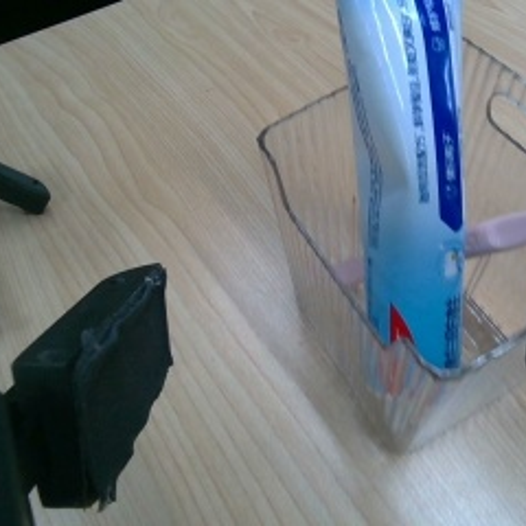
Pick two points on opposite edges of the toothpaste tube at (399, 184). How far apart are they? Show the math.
Actual size: about 3.7 cm
Opposite edges: (360, 185), (463, 184)
Apparent size = sqrt((463 - 360)^2 + (185 - 184)^2) = 103 px
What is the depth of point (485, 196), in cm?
20.7
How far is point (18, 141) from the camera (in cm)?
34.4
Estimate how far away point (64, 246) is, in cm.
28.4
